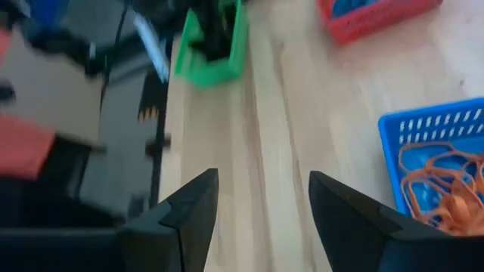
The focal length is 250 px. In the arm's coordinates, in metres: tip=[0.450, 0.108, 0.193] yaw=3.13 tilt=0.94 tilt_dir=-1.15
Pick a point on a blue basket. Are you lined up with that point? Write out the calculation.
Blue basket: pixel (448, 122)
Spot straight below the gripper: (343, 227)
Error right in the image ~ 0.112 m
Error up in the image ~ 0.082 m
Image right, in the arm's axes = (cos(yaw), sin(yaw)) = (cos(3.13), sin(3.13)) = (-1.000, 0.012)
Image up, in the arm's axes = (-sin(yaw), cos(yaw)) = (-0.012, -1.000)
Move = error right * image right + error up * image up = 0.112 * (-1.000, 0.012) + 0.082 * (-0.012, -1.000) = (-0.113, -0.081) m
Goal = tip + move = (0.450, 0.108) + (-0.113, -0.081) = (0.337, 0.027) m
Length of the move = sqrt((-0.113)**2 + (-0.081)**2) = 0.139 m
Lined up (within 0.02 m)? 0.139 >= 0.02, so no
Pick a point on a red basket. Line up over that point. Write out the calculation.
Red basket: pixel (380, 14)
Spot straight below the gripper: (343, 227)
Error right in the image ~ 0.092 m
Error up in the image ~ 0.240 m
Image right, in the arm's axes = (cos(yaw), sin(yaw)) = (cos(3.13), sin(3.13)) = (-1.000, 0.012)
Image up, in the arm's axes = (-sin(yaw), cos(yaw)) = (-0.012, -1.000)
Move = error right * image right + error up * image up = 0.092 * (-1.000, 0.012) + 0.240 * (-0.012, -1.000) = (-0.095, -0.239) m
Goal = tip + move = (0.450, 0.108) + (-0.095, -0.239) = (0.355, -0.131) m
Length of the move = sqrt((-0.095)**2 + (-0.239)**2) = 0.257 m
Lined up to begin with (within 0.02 m)? 0.257 >= 0.02, so no
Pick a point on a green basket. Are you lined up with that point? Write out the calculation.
Green basket: pixel (206, 74)
Spot straight below the gripper: (343, 227)
Error right in the image ~ -0.165 m
Error up in the image ~ 0.242 m
Image right, in the arm's axes = (cos(yaw), sin(yaw)) = (cos(3.13), sin(3.13)) = (-1.000, 0.012)
Image up, in the arm's axes = (-sin(yaw), cos(yaw)) = (-0.012, -1.000)
Move = error right * image right + error up * image up = -0.165 * (-1.000, 0.012) + 0.242 * (-0.012, -1.000) = (0.162, -0.244) m
Goal = tip + move = (0.450, 0.108) + (0.162, -0.244) = (0.612, -0.136) m
Length of the move = sqrt(0.162**2 + (-0.244)**2) = 0.293 m
Lined up (within 0.02 m)? 0.293 >= 0.02, so no
